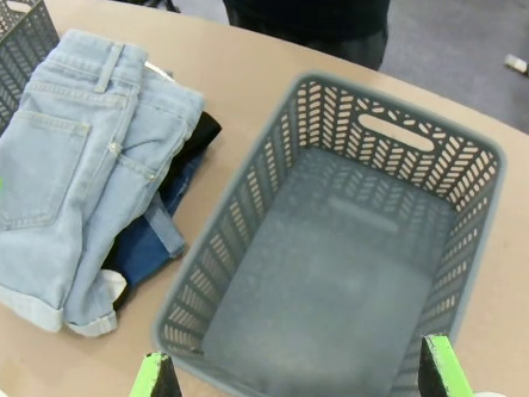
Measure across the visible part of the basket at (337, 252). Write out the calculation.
Physical size ≈ 21.9 cm
Edge pixels: (217, 207), (463, 311)
Size in the image = √((463 - 217)² + (311 - 207)²) = 267 px
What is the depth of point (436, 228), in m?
0.486
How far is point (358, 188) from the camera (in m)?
0.498
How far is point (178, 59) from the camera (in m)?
0.566
